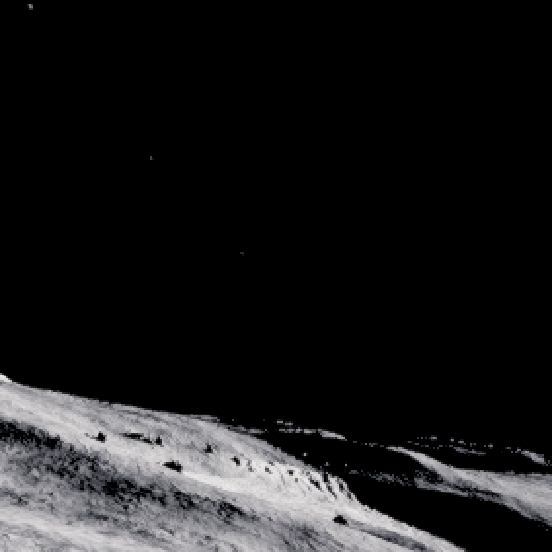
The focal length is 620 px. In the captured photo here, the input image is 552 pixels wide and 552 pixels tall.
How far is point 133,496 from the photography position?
63.6 m

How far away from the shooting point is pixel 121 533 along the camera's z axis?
4362cm

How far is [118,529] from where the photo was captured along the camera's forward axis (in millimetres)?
45935

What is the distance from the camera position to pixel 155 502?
62.1m
